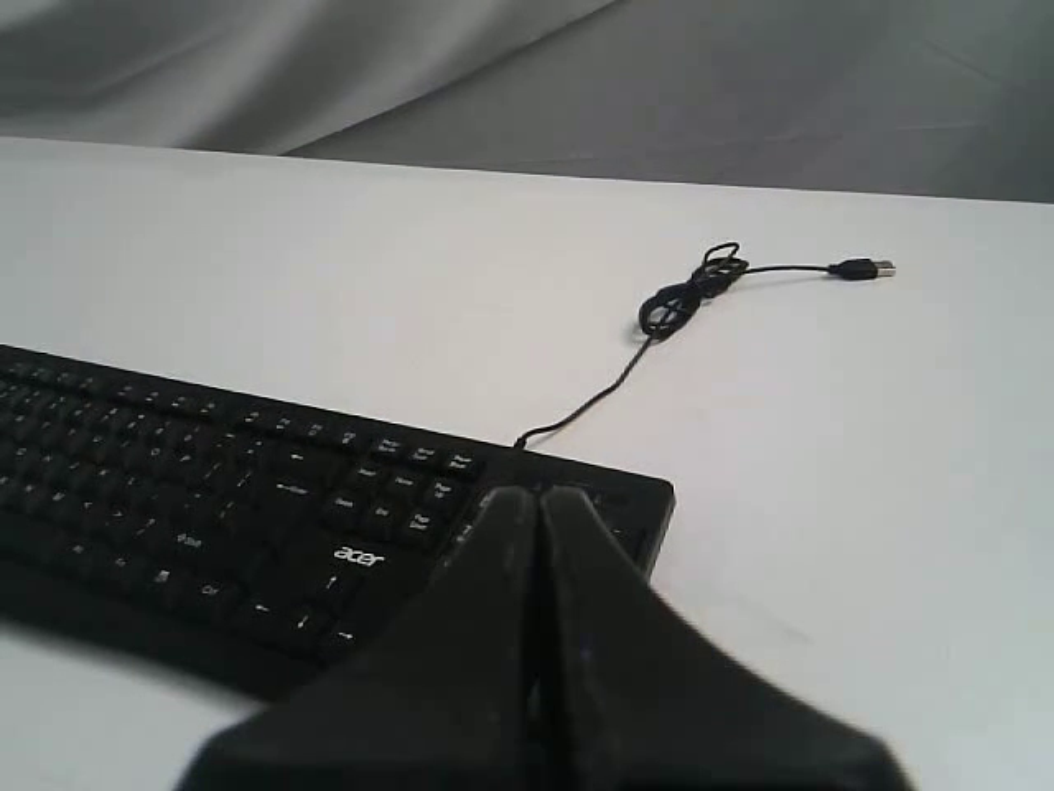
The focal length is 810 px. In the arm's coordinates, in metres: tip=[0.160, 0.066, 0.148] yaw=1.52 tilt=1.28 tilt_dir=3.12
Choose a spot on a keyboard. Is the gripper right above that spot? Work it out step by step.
Keyboard: pixel (249, 496)
Going straight down, the gripper lands: below the image
Offset right in the image ≈ -0.138 m
Offset up in the image ≈ 0.183 m
Image right, in the arm's axes = (cos(yaw), sin(yaw)) = (cos(1.52), sin(1.52)) = (0.051, 0.999)
Image up, in the arm's axes = (-sin(yaw), cos(yaw)) = (-0.999, 0.051)
Move = offset right × image right + offset up × image up = -0.138 × (0.051, 0.999) + 0.183 × (-0.999, 0.051) = (-0.190, -0.129) m
New position = tip + move = (0.160, 0.066) + (-0.190, -0.129) = (-0.030, -0.063) m
Length of the move = √((-0.190)² + (-0.129)²) = 0.230 m
Lined up (within 0.02 m)? 0.230 ≥ 0.02, so no
